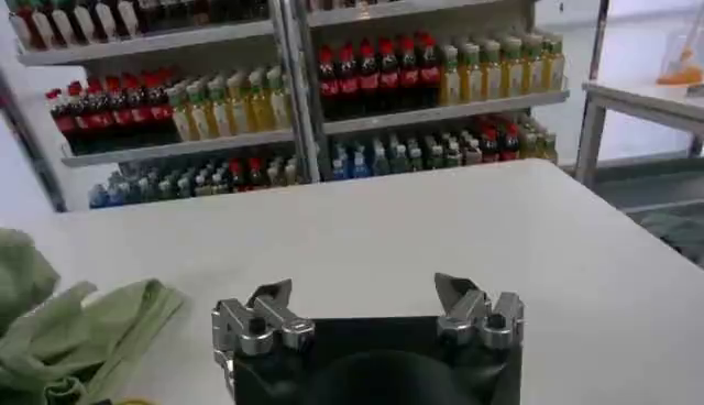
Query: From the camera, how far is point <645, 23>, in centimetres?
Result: 176.3 centimetres
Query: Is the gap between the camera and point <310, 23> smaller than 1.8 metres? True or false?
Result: true
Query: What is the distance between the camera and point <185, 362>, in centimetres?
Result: 32.8 centimetres
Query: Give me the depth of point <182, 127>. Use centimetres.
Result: 132.5 centimetres
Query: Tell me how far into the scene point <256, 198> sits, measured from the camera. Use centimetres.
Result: 63.6 centimetres
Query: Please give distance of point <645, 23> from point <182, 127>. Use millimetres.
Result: 2180 millimetres
